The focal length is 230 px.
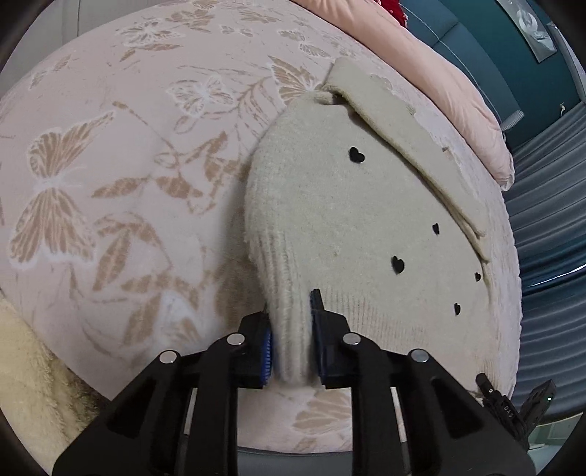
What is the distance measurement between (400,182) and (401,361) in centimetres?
25.0

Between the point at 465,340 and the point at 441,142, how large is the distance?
0.530 m

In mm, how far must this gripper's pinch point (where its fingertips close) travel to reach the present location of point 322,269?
39

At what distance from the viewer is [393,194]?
0.802 feet

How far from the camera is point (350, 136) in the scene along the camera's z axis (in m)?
0.241

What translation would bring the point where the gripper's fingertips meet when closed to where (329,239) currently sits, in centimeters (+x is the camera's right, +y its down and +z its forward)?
(2.9, -3.4, 4.3)

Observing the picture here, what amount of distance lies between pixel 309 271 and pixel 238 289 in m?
0.050

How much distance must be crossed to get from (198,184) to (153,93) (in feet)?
0.377

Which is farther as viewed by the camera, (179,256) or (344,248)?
(344,248)

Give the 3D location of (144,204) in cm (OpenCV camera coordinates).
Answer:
(-9.6, -2.2, 12.3)

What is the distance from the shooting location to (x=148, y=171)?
0.129 metres

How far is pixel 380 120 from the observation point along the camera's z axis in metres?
0.279

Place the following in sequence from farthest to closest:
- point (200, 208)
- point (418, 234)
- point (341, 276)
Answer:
1. point (418, 234)
2. point (341, 276)
3. point (200, 208)

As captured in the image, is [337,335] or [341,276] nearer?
[337,335]

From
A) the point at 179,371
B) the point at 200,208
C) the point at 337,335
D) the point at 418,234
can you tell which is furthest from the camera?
the point at 418,234

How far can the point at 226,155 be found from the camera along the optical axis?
165mm

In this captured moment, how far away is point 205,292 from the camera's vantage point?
5.04 inches

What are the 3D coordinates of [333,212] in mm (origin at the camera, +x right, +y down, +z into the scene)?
(33, -21, 184)

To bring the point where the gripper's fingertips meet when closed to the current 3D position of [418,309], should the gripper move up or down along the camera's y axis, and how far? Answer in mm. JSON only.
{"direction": "down", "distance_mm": 40}

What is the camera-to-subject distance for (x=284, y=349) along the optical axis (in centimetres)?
8.5

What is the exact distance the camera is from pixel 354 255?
18.1 cm

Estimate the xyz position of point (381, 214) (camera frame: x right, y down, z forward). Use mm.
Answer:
(91, -25, 219)

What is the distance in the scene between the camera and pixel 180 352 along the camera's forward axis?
0.110 metres

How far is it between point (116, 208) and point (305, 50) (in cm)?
40.7

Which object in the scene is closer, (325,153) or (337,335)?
(337,335)

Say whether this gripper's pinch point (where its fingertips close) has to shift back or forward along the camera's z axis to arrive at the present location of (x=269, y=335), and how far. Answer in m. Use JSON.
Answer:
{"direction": "back", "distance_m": 0.043}

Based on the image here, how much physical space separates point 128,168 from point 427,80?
1.038 meters
